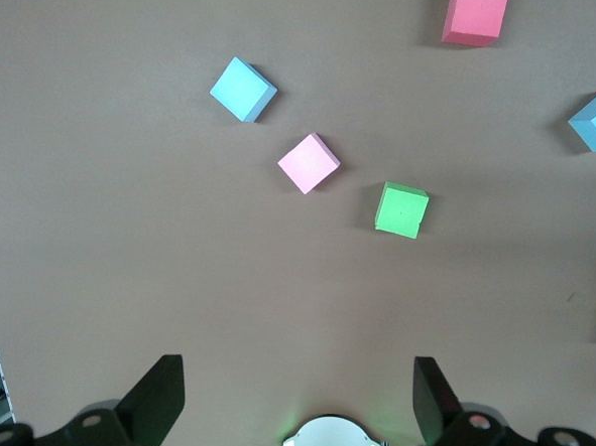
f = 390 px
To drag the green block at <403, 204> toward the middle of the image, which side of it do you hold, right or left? Left.
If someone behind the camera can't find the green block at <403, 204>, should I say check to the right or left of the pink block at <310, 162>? Right.
